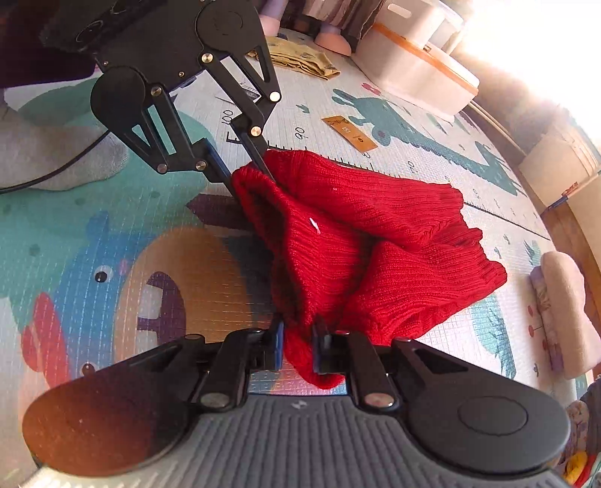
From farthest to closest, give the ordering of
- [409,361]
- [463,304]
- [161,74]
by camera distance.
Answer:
[463,304]
[161,74]
[409,361]

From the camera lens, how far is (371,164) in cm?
37.9

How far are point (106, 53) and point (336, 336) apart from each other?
0.211m

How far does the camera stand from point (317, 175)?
219mm

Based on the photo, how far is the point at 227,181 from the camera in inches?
7.69

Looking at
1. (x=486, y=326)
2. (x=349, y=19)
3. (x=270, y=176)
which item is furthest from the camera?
(x=349, y=19)

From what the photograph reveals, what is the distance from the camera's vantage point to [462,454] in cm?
3.4

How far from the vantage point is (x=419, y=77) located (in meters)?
0.599

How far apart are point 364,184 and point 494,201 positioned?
1.659 feet

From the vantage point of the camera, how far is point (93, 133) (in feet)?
0.754

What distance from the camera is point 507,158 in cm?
93.2

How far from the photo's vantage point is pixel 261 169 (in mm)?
196

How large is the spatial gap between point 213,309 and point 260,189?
9.4cm

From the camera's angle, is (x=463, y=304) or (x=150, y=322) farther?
(x=463, y=304)

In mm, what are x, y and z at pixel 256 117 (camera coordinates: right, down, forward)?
(-27, -92, 172)

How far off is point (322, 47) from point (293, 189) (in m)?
0.740

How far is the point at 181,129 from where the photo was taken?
0.532 ft

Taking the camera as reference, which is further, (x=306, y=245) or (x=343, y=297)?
(x=343, y=297)

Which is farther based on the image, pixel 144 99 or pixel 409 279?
pixel 409 279

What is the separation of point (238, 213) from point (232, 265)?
0.055 meters

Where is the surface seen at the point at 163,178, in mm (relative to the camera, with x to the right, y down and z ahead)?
(-129, -72, 242)

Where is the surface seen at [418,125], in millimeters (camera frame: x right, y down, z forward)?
(289, -303, 571)

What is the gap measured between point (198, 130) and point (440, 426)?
1.121 feet
